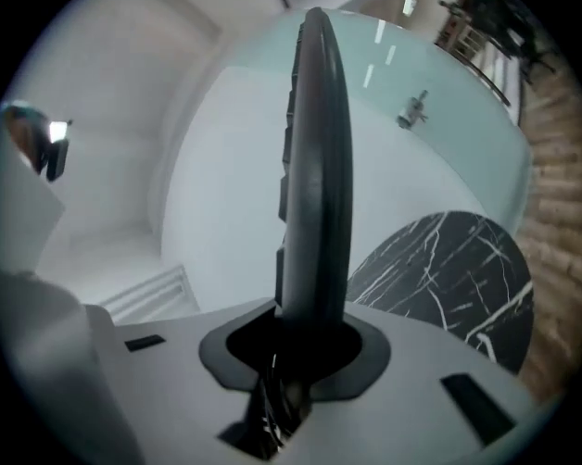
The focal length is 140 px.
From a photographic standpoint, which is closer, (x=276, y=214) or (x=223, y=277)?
(x=276, y=214)

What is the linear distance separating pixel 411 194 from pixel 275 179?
2.429 feet

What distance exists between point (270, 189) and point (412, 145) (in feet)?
2.66

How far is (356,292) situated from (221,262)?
1.03 metres

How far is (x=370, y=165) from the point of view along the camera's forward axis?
0.60 m

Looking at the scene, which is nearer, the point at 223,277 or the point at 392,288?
the point at 392,288

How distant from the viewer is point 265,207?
853mm

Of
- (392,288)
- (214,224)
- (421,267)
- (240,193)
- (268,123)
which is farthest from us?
(214,224)

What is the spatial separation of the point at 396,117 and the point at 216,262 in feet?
4.95

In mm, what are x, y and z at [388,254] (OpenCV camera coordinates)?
(437, 100, 546)

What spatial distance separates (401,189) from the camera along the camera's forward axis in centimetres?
56.1

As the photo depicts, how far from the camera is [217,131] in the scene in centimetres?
83.4

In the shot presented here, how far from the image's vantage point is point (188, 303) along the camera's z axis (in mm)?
1487

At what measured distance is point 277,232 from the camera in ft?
2.84

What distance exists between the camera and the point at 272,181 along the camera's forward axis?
0.80 m

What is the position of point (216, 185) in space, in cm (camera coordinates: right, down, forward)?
(-55.3, -34.3, 93.9)

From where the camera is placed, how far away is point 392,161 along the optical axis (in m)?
0.55

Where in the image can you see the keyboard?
(311, 160)
